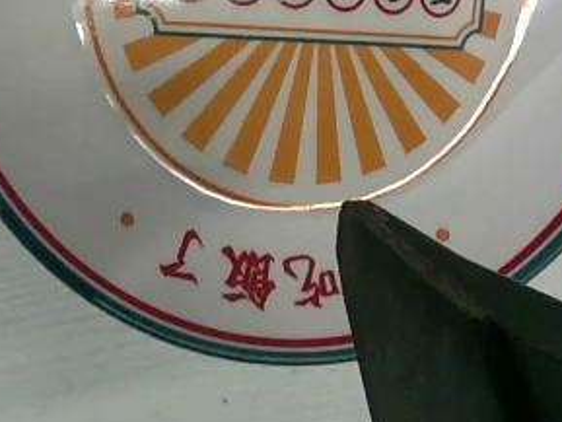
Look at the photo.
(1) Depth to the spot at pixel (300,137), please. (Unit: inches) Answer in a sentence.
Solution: Along the camera's viewing axis, the spot at pixel (300,137) is 8.5 in out.
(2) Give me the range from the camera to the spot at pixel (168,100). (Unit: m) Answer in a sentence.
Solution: The distance between the lens and the spot at pixel (168,100) is 0.204 m.
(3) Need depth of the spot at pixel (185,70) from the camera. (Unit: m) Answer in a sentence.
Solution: The spot at pixel (185,70) is at a depth of 0.204 m.
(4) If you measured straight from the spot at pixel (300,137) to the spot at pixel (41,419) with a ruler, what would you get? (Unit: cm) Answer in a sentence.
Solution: The actual distance between the spot at pixel (300,137) and the spot at pixel (41,419) is close to 11.4 cm.
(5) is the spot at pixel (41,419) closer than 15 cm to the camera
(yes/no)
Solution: No.
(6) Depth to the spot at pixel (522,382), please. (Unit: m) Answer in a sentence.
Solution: In this image, the depth of the spot at pixel (522,382) is roughly 0.081 m.
